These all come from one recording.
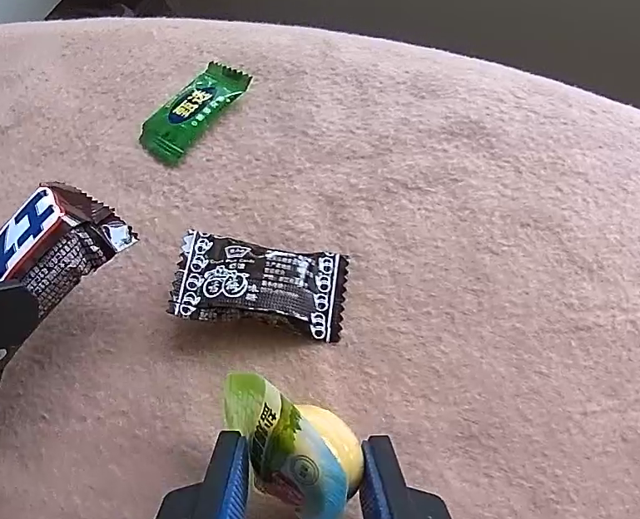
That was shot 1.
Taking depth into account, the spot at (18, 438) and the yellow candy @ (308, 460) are 10.9 centimeters apart.
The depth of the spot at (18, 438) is 14.4 centimeters.
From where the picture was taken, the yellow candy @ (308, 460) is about 10.1 centimeters away.
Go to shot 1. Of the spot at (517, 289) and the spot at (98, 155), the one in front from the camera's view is the spot at (517, 289).
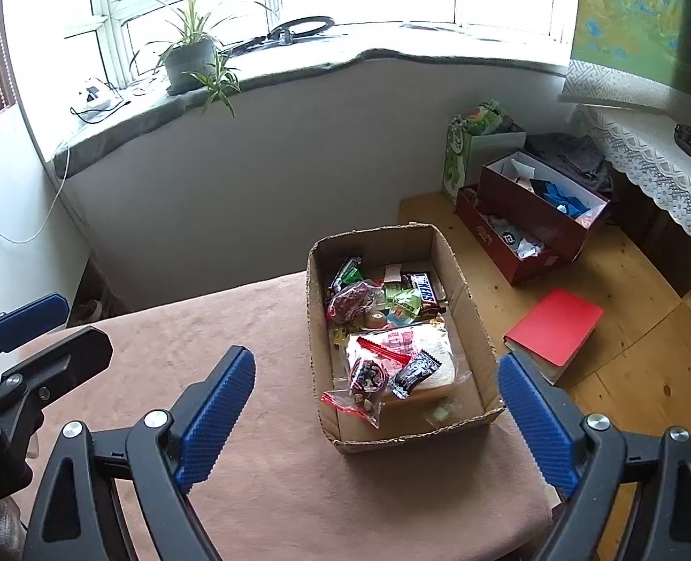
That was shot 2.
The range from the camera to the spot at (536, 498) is 23.3 centimeters.
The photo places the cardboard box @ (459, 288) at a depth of 36.1 centimeters.
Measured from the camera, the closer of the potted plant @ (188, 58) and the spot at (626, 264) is the potted plant @ (188, 58).
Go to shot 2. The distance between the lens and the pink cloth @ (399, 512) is 25.6 centimeters.
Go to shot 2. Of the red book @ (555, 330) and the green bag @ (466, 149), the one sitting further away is the green bag.
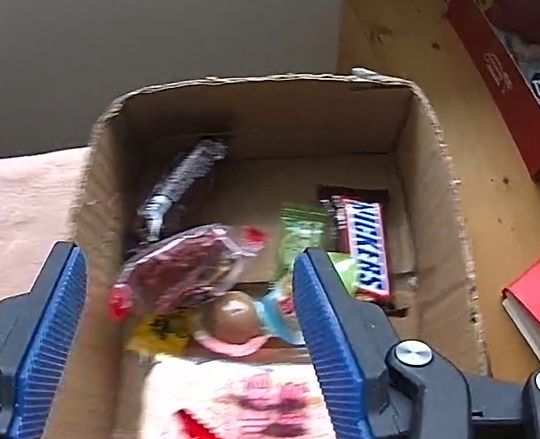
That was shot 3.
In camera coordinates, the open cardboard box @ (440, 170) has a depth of 22.5 centimeters.
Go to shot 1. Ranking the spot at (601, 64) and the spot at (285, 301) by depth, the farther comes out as the spot at (601, 64).
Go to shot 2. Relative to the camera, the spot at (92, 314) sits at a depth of 76.9 centimeters.
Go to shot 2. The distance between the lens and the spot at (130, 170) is 66.2 centimeters.
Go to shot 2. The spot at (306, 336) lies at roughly 40.3 centimeters from the camera.
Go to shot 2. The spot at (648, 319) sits 57.9 centimeters from the camera.
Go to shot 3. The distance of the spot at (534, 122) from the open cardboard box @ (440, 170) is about 40.0 centimeters.
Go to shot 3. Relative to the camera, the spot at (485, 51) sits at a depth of 59.9 centimeters.
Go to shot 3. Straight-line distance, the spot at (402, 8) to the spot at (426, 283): 58.9 centimeters.
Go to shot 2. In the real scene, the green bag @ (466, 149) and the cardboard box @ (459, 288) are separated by 56.5 centimeters, point to point.
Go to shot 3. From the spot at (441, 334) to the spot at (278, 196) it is 11.9 centimeters.
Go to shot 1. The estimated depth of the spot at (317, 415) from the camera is 10.8 centimeters.
